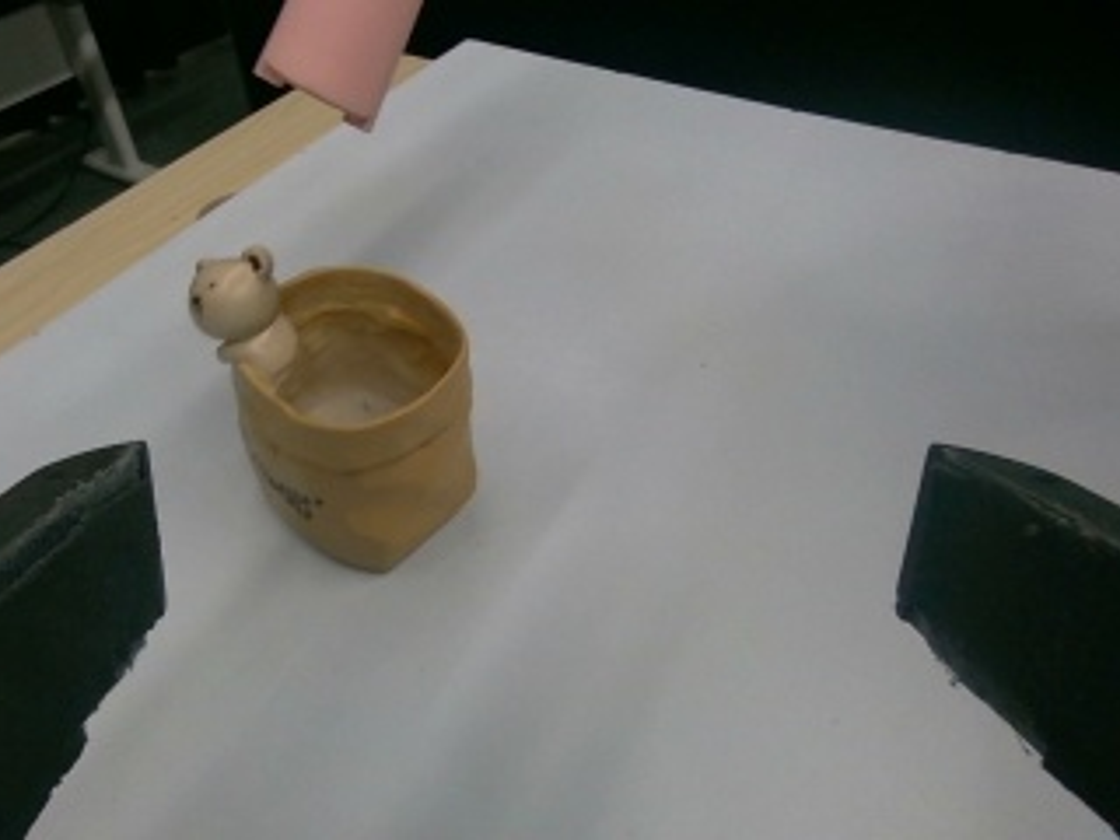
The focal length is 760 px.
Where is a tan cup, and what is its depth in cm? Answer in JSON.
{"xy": [386, 495], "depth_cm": 23.7}
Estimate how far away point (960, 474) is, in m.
0.079
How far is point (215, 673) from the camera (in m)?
0.247
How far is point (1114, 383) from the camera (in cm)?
32.4
